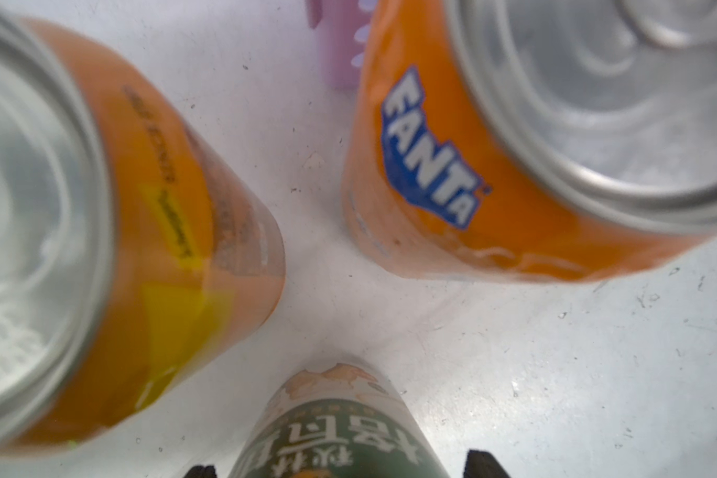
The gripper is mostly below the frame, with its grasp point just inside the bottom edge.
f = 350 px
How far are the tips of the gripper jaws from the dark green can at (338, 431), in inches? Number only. 1.0
